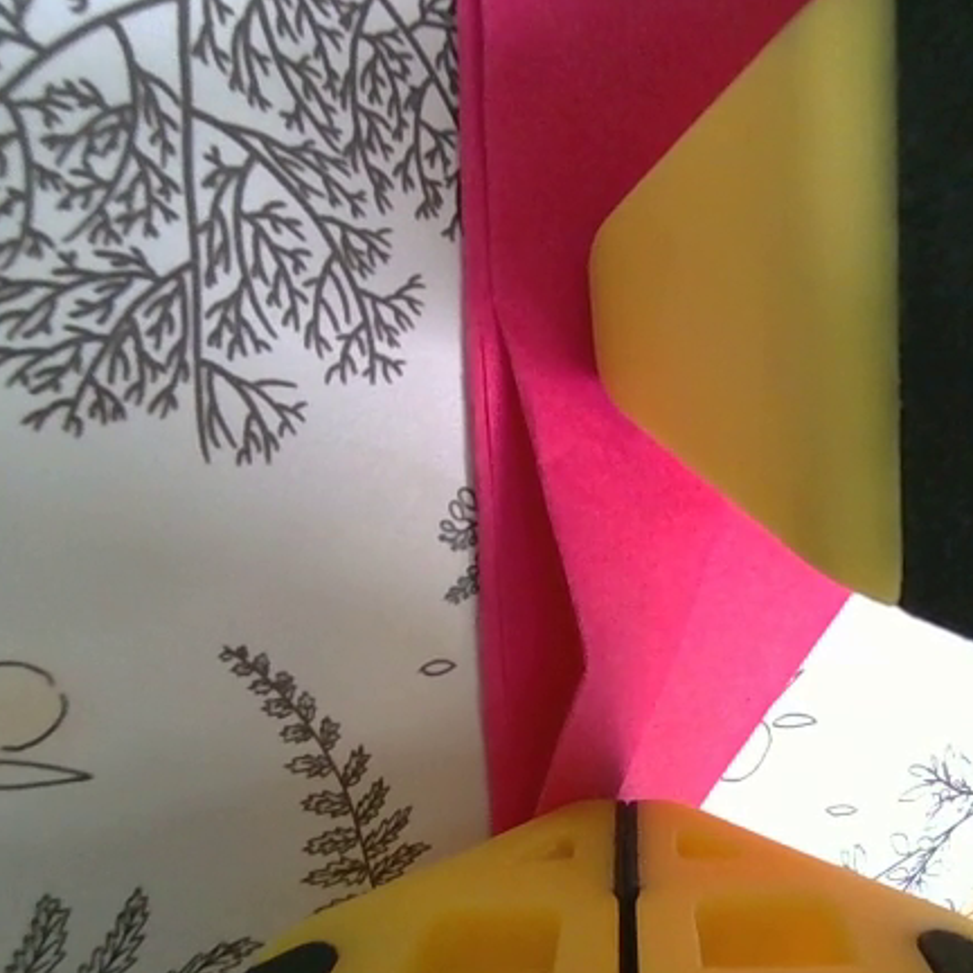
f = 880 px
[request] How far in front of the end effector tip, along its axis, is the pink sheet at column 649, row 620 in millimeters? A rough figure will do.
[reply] 9 millimeters.
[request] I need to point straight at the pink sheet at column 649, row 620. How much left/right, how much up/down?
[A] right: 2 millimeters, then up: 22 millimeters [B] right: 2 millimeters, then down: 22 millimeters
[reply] A
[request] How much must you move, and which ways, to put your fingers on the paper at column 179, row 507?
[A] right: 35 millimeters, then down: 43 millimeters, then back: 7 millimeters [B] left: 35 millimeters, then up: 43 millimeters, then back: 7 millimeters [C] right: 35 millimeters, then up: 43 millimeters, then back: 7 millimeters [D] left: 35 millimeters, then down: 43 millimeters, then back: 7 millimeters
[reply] B
